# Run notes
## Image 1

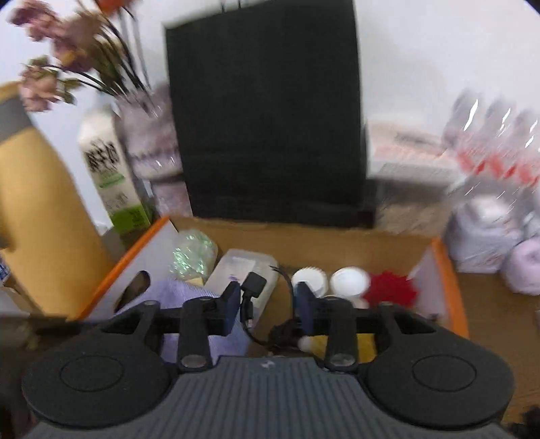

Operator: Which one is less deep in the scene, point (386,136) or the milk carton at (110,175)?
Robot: point (386,136)
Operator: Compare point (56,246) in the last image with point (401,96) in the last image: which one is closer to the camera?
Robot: point (56,246) in the last image
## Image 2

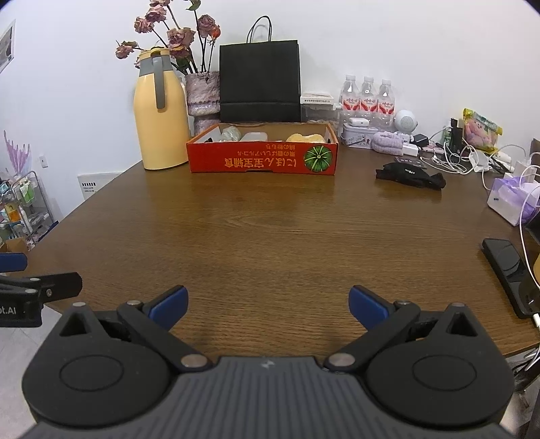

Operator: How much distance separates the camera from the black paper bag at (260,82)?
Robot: 67.1 cm
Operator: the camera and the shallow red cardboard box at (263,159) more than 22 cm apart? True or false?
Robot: true
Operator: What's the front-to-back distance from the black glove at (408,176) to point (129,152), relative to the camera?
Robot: 53.9 cm
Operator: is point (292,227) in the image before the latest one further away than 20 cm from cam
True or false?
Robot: true
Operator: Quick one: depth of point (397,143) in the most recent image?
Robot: 63.7 cm
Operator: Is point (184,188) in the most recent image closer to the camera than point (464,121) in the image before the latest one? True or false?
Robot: false
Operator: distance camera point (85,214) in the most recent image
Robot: 41.8 cm
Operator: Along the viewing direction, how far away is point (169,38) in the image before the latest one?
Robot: 24.4 cm
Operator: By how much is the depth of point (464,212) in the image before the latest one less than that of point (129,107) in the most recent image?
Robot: 62.3 cm
